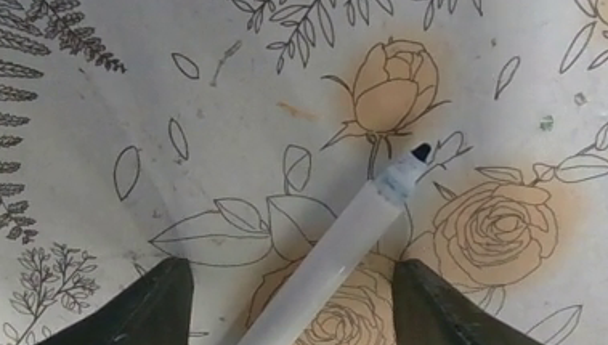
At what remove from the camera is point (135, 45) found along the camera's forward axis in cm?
13.0

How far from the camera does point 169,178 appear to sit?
0.464 ft

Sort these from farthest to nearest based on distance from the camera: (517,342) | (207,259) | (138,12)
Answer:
(207,259) → (138,12) → (517,342)

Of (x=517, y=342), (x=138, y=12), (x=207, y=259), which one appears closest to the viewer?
(x=517, y=342)

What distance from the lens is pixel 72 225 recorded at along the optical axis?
0.146 meters

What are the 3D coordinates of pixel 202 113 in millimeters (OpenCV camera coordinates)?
(-20, -11, 135)

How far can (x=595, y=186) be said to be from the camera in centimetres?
14.2

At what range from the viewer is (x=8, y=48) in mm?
130

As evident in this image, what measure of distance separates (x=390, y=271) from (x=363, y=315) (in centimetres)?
1.3

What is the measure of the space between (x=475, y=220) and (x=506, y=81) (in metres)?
0.030

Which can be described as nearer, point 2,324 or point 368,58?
point 368,58

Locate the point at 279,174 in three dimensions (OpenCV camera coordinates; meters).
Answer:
(-0.005, 0.000, 0.141)

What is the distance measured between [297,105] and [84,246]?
56mm

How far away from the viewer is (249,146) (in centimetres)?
13.9

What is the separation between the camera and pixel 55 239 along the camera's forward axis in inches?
5.81

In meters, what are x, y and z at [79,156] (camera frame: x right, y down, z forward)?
(-0.045, -0.003, 0.139)

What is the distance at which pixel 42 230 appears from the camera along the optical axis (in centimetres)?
14.6

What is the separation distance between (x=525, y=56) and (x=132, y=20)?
73 mm

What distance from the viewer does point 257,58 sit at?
0.429 ft

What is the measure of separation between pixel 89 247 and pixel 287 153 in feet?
0.159

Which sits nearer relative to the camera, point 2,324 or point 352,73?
point 352,73

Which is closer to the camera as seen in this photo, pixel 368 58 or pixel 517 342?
pixel 517 342

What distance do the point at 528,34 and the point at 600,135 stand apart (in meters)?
0.026
